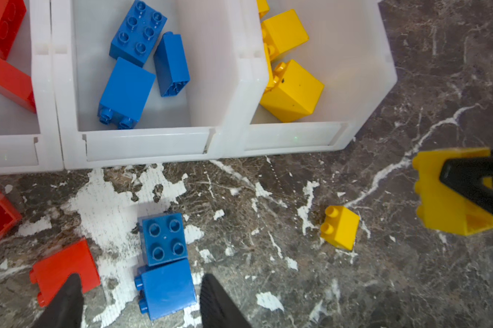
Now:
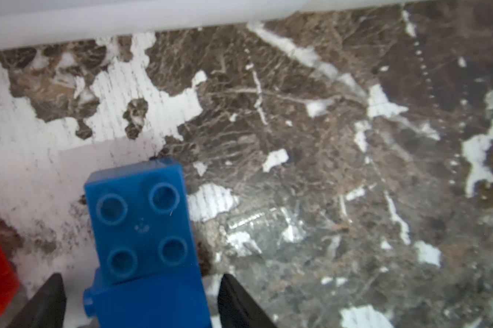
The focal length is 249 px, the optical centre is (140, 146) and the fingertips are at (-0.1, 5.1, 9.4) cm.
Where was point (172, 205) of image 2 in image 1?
[178, 229]
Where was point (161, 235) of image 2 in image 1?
[174, 242]
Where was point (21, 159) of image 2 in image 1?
[105, 210]
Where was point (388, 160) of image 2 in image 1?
[267, 216]
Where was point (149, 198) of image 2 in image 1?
[169, 226]
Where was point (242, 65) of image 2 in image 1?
[202, 171]
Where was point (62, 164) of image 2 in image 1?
[124, 213]
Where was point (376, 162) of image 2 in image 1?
[262, 217]
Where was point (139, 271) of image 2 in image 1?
[165, 259]
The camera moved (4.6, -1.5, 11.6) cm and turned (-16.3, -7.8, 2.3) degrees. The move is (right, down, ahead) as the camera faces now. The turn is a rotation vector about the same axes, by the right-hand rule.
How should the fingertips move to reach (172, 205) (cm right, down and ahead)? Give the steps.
Same point in image 1: (178, 229)
Lens distortion: small, but non-square pixels can throw off triangulation
Estimated depth ≈ 7.7 cm
Right of the camera = (x - centre x) * depth / focal length = (172 - 140) * 7.7 / 249 = 1.0 cm
Down from the camera = (y - centre y) * depth / focal length = (205 - 146) * 7.7 / 249 = 1.8 cm
From the fingertips = (right, down, depth) - fingertips = (1.0, 1.8, 7.7) - (-0.1, 5.1, 9.4) = (1.1, -3.3, -1.7) cm
Between the fingers? no
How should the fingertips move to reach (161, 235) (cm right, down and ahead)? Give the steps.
Same point in image 1: (174, 242)
Lens distortion: small, but non-square pixels can throw off triangulation
Estimated depth ≈ 8.0 cm
Right of the camera ≈ 0.7 cm
Down from the camera ≈ 2.7 cm
From the fingertips = (right, down, depth) - fingertips = (0.7, 2.7, 8.0) - (-0.1, 5.1, 9.4) = (0.8, -2.4, -1.4) cm
Between the fingers? no
